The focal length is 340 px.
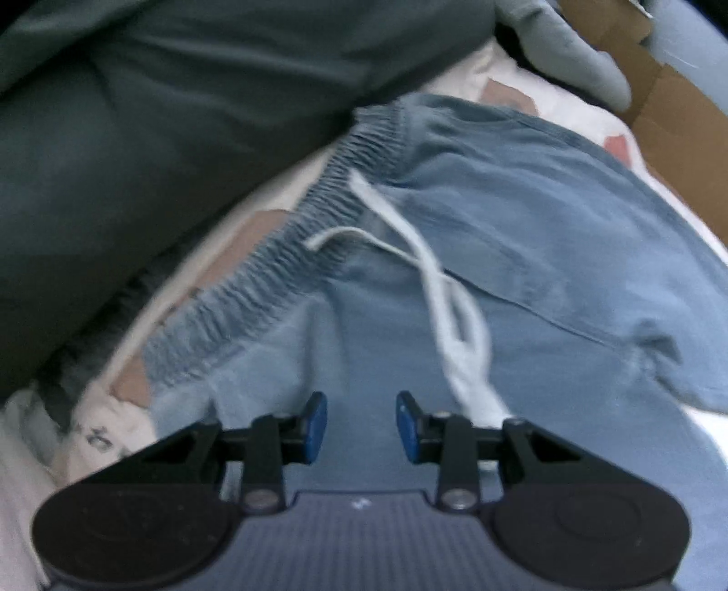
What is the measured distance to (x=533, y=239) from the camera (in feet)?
0.725

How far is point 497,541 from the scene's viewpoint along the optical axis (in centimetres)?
4.3

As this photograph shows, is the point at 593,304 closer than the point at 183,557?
No

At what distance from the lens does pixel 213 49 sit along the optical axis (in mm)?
155

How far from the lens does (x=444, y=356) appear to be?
0.193m

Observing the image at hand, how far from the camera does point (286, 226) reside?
0.205 m

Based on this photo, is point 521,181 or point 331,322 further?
point 521,181

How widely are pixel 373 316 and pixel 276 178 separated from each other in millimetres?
152

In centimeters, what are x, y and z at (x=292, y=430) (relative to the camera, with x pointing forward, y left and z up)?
(9.3, 2.0, -3.7)

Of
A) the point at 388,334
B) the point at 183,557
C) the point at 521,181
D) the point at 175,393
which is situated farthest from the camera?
the point at 521,181

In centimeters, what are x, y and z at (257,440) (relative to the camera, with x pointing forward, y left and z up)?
(8.0, 2.7, -3.5)

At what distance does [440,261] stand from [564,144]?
20.9cm

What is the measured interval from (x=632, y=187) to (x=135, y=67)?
1.488ft

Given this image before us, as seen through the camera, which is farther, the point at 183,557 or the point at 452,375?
the point at 452,375

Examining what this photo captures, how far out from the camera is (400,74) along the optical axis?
0.271 m

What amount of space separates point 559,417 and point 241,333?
0.200m

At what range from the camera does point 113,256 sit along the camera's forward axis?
0.175 m

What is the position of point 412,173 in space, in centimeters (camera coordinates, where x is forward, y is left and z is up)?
(24.7, -4.1, 10.5)

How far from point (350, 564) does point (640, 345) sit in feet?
0.870

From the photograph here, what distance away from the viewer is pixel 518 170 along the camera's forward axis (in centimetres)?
24.3

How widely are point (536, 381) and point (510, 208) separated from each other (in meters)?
0.129

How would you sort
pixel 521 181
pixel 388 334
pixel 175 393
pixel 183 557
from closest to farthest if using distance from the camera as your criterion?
pixel 183 557 < pixel 175 393 < pixel 388 334 < pixel 521 181

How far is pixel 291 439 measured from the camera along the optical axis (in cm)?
8.8
